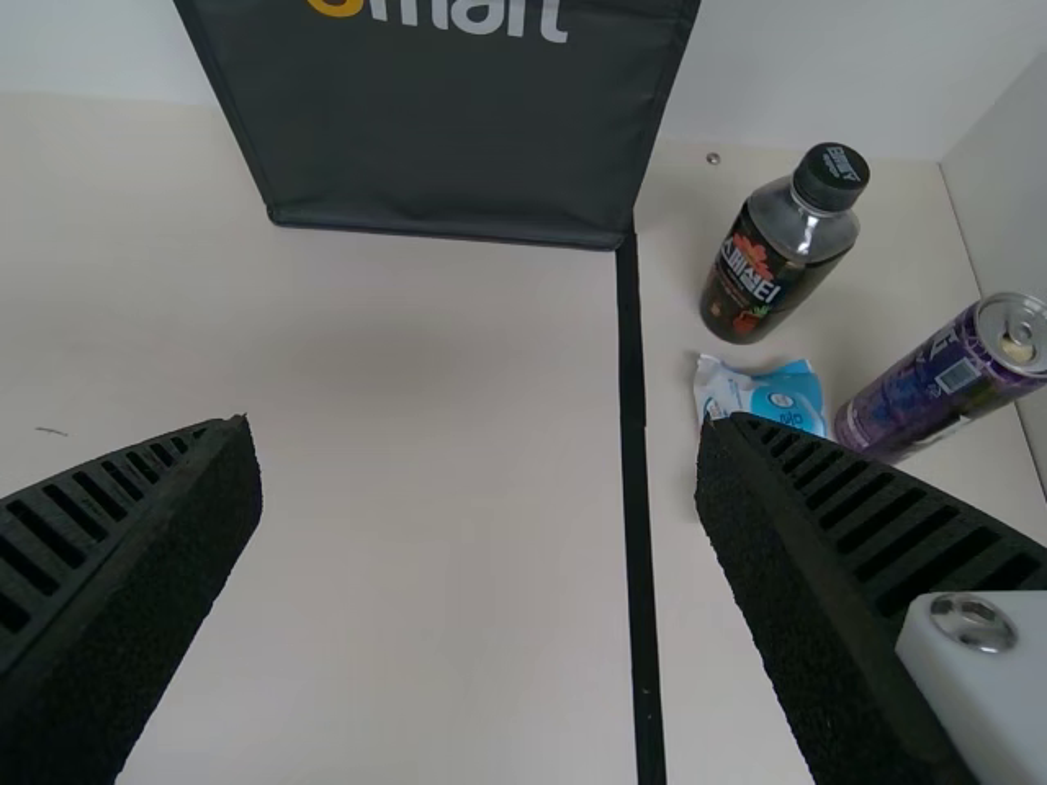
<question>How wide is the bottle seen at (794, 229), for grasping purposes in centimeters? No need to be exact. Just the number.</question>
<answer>7</answer>
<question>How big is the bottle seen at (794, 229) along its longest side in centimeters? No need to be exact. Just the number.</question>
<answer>16</answer>
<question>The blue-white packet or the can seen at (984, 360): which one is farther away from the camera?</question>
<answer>blue-white packet</answer>
